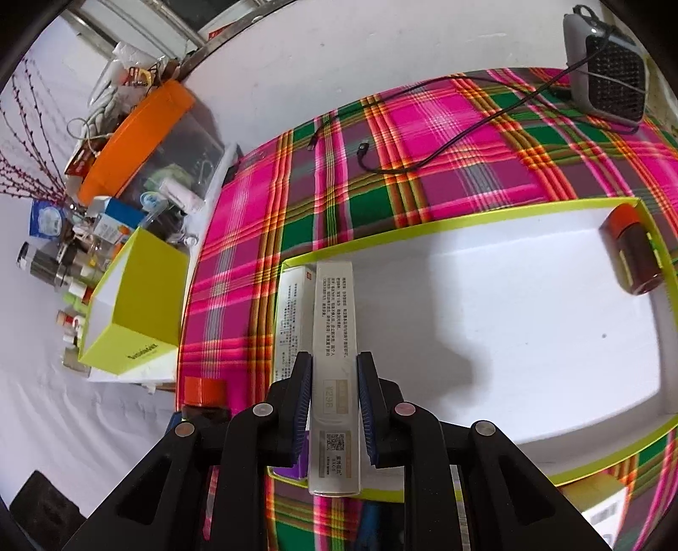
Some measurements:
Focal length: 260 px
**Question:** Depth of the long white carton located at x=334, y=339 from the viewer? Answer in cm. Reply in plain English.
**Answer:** About 12.8 centimetres from the camera.

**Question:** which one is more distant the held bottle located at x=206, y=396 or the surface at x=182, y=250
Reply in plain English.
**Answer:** The surface at x=182, y=250, it's more distant.

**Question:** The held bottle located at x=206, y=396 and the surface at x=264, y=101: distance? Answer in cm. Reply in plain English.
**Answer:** The distance is about 54.1 centimetres.

